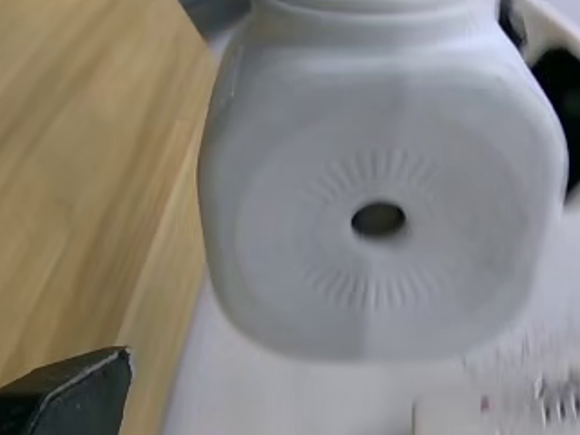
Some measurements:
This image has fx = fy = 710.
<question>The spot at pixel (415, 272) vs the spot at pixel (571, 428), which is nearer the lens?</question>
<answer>the spot at pixel (415, 272)</answer>
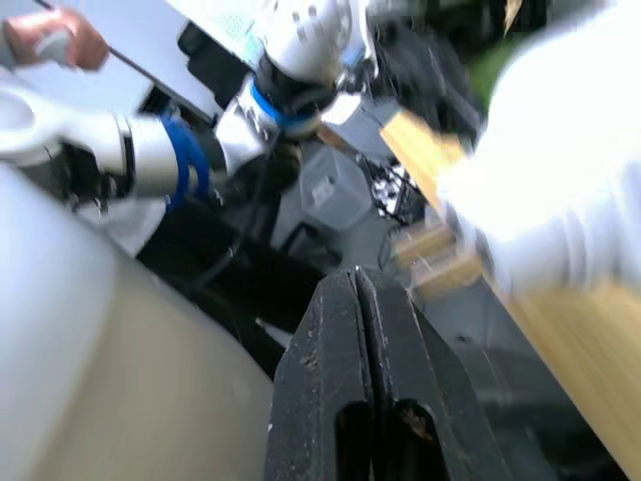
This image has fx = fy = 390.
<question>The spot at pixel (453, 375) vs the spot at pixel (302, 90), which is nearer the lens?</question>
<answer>the spot at pixel (453, 375)</answer>
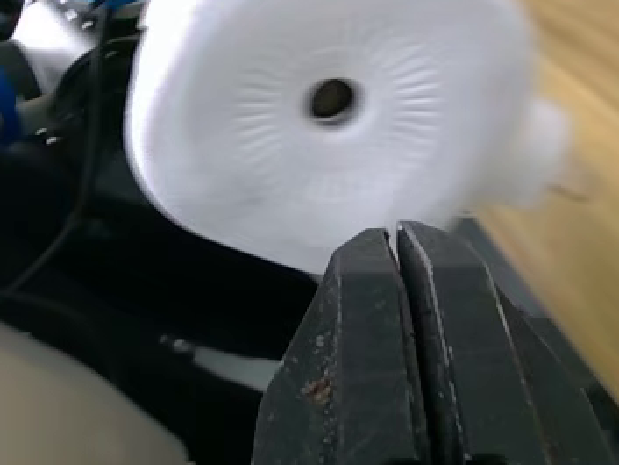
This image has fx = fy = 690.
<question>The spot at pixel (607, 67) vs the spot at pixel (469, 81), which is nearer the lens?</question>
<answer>the spot at pixel (469, 81)</answer>
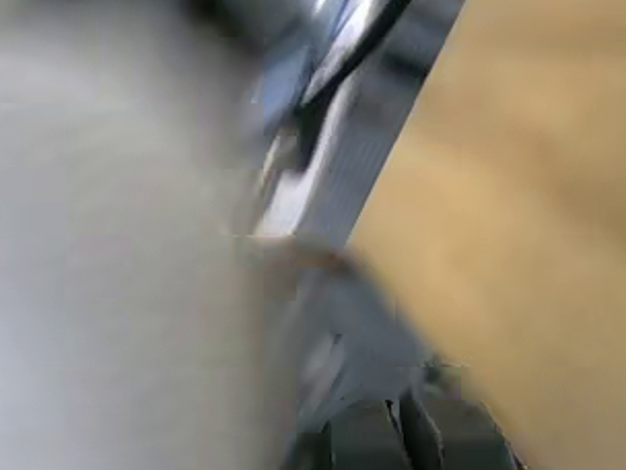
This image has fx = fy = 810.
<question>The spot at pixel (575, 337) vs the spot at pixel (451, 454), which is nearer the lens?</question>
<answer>the spot at pixel (451, 454)</answer>
